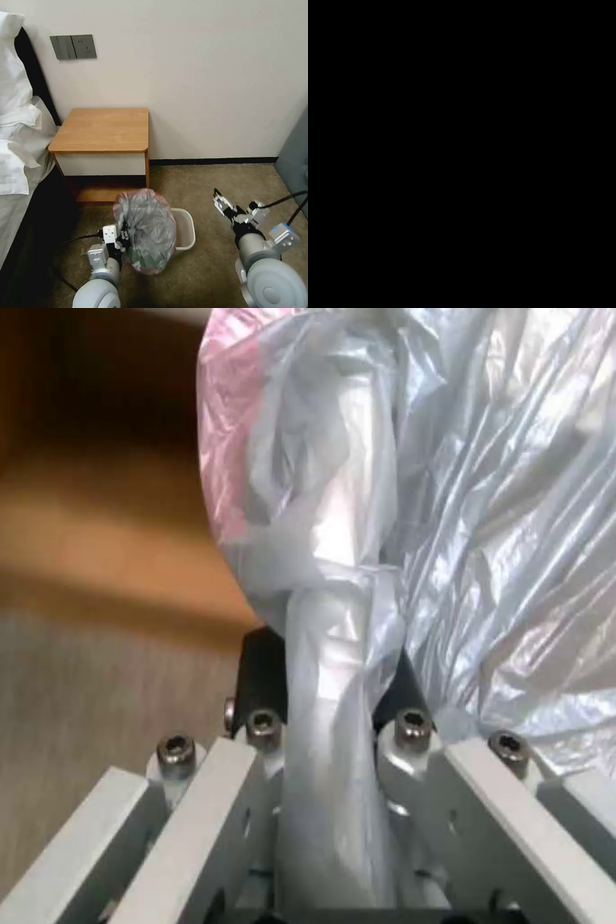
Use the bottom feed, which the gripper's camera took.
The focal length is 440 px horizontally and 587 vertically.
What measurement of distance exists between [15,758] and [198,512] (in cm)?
25.8

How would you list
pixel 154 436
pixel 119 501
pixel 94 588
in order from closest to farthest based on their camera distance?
pixel 94 588
pixel 119 501
pixel 154 436

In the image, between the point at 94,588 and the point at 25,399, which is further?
the point at 25,399

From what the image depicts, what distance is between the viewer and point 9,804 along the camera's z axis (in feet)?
1.122

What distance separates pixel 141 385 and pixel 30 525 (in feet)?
0.795

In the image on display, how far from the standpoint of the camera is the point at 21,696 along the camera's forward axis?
39.1 cm

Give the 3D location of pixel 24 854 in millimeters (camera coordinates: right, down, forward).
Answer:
(-226, 142, 325)

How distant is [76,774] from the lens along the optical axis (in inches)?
14.52

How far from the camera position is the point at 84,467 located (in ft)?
1.564

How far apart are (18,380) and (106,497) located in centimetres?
13.6

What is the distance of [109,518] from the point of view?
1.460 ft

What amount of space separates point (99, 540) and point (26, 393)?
0.580 ft

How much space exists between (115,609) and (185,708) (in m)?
0.100

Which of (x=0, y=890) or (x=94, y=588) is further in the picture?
(x=94, y=588)

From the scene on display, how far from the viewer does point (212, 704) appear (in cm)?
43.6

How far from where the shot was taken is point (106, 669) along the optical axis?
42.5cm

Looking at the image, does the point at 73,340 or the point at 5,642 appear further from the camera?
the point at 73,340

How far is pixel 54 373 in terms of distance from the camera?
1.725 feet

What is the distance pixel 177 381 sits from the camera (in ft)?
1.905

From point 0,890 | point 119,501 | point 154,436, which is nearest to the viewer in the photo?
point 0,890

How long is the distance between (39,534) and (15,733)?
0.146 meters

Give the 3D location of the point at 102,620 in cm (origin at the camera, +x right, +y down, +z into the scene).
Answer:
(-20.8, 0.3, 42.3)

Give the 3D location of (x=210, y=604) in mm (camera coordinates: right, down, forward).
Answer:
(-97, -9, 422)
